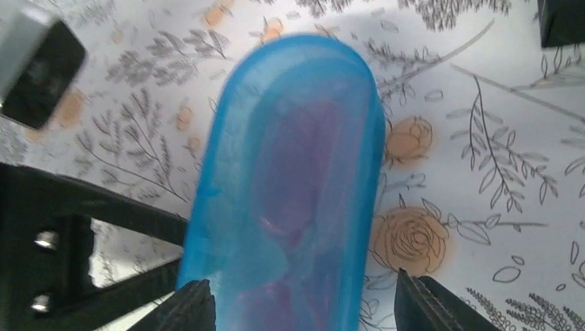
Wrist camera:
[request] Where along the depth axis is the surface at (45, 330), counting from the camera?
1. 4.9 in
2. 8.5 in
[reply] 1.
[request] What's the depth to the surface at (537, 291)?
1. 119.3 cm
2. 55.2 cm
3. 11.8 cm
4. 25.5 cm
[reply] 3.
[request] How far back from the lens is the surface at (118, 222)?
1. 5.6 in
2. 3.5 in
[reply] 1.
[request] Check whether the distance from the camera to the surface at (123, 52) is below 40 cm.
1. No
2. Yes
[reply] 2.
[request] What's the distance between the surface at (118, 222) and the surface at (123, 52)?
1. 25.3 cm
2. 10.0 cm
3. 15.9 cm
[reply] 3.
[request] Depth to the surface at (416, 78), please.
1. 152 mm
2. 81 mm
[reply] 1.
